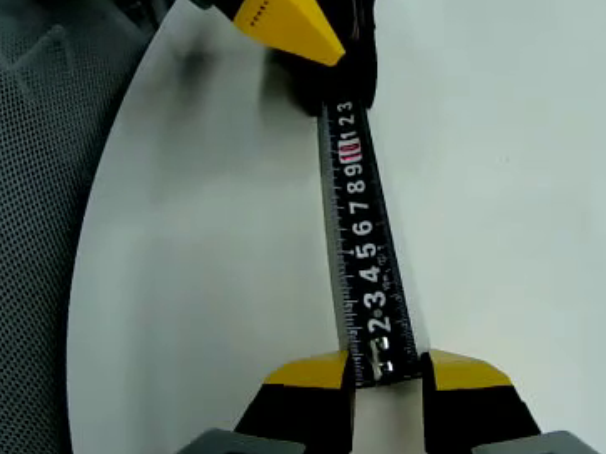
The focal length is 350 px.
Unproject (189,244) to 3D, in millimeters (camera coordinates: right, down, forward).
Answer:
(-56, 9, 169)

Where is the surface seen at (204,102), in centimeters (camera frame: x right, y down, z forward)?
(-6.6, -7.7, 21.2)

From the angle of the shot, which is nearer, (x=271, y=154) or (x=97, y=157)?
(x=271, y=154)

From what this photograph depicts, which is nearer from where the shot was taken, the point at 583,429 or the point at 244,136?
the point at 583,429

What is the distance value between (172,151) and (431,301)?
162mm

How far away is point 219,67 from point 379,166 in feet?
0.460

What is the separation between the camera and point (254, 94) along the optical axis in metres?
0.206

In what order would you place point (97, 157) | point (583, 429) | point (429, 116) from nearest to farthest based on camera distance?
1. point (583, 429)
2. point (429, 116)
3. point (97, 157)

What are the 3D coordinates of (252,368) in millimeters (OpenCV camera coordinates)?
(-23, 58, 138)

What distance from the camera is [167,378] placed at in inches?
5.61

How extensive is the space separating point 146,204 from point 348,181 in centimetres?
11.4

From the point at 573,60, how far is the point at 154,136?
0.953ft

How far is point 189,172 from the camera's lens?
0.189 meters

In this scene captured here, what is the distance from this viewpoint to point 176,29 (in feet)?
0.883

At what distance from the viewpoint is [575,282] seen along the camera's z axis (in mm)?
121

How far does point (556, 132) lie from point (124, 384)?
0.261 m

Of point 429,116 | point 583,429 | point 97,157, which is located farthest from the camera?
point 97,157

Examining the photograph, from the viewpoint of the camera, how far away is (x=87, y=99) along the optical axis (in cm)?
22.6

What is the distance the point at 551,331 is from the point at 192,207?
178mm

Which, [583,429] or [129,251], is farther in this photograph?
[129,251]

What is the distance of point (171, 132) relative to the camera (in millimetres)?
206

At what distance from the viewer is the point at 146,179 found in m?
0.194

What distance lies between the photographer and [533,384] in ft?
0.359
